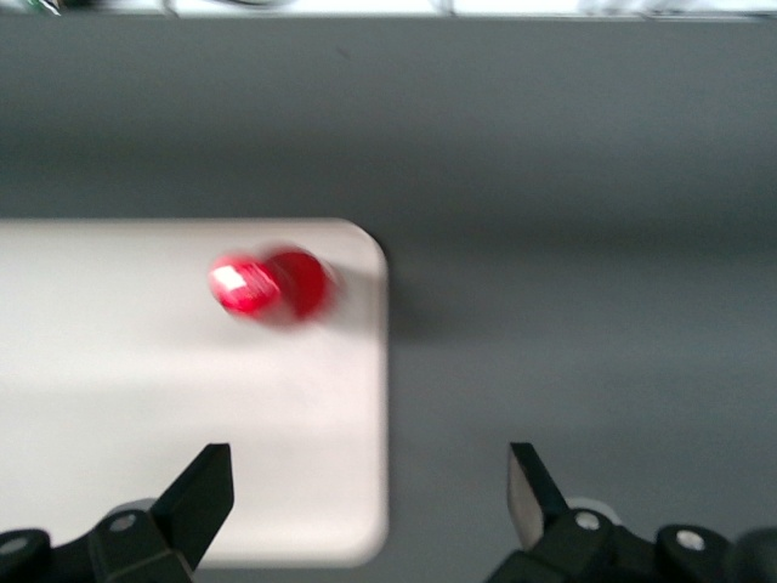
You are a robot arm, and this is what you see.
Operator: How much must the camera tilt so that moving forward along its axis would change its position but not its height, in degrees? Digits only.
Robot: 88
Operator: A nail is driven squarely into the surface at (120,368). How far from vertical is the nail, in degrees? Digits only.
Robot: 0
